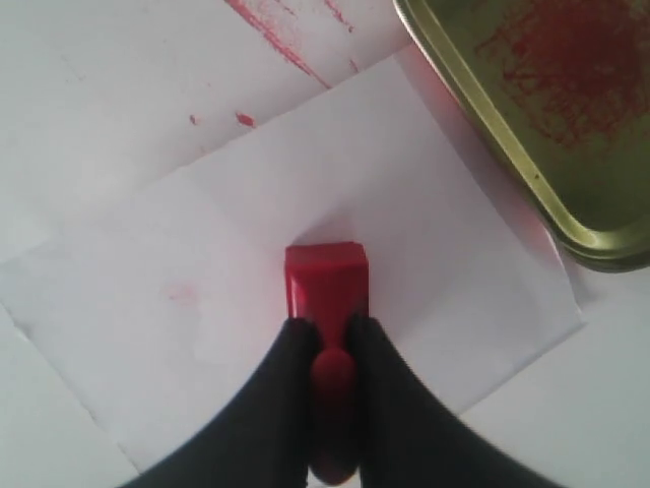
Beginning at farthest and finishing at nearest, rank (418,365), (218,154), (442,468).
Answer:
(418,365) → (218,154) → (442,468)

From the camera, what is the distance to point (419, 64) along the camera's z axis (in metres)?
0.148

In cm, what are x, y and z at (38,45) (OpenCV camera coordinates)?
(-7.9, -4.9, 14.0)

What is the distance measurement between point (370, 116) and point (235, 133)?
4.1 cm

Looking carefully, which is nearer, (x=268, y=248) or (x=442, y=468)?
(x=442, y=468)

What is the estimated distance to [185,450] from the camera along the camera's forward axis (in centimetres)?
6.8

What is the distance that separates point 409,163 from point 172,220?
0.247 ft

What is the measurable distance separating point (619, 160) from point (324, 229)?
3.72 inches

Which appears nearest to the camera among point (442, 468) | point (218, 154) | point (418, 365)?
point (442, 468)

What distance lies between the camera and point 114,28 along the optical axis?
5.51 inches

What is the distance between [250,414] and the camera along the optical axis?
0.253ft

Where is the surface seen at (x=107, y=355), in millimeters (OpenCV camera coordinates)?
(-70, 43, 163)

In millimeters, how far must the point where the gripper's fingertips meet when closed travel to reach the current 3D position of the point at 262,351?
53

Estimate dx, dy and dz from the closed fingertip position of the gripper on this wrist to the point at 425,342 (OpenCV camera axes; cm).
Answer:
(3.3, 0.9, 5.0)

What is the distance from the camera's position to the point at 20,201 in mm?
150

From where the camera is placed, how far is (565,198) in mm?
161

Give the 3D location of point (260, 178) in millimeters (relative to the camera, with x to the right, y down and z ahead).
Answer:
(-19, -13, 153)

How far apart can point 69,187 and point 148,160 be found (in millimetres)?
25

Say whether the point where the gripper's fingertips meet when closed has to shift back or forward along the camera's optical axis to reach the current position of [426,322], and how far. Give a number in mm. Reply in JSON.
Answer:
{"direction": "forward", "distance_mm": 48}

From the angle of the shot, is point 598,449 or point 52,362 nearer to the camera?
point 52,362

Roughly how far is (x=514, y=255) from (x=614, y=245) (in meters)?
0.032

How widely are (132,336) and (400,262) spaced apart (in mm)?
90

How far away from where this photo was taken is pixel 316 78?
0.482 ft

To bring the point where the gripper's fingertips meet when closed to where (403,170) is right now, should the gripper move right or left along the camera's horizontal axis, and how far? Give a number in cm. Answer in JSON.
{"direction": "right", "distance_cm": 2.3}

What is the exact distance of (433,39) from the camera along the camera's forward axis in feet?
0.475

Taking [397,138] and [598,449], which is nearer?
[397,138]

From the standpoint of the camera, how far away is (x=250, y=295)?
16.2 cm
